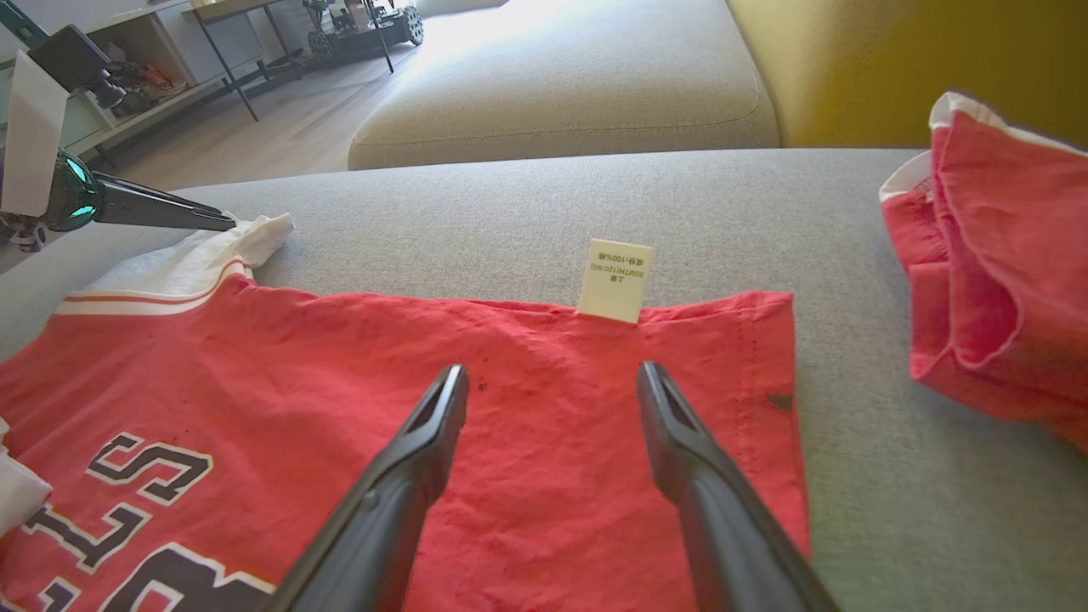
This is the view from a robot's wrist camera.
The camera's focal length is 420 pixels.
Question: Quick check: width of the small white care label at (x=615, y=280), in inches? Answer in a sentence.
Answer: The true width of the small white care label at (x=615, y=280) is 1.0 in.

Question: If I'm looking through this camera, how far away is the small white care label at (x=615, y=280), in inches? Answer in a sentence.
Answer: The distance between the lens and the small white care label at (x=615, y=280) is 6.8 in.

